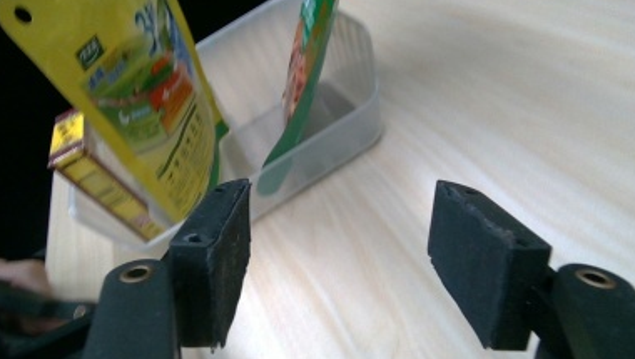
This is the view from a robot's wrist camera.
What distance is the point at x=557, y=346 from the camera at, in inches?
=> I'd say 2.5 inches.
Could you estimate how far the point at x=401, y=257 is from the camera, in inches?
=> Approximately 9.4 inches.
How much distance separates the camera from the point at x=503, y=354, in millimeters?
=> It's 190 millimeters away.
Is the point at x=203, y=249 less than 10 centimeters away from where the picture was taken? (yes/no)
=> yes
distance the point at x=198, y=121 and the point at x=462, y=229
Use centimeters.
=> Close to 23.6 centimeters.
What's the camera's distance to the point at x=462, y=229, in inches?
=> The camera is 3.4 inches from the point at x=462, y=229.
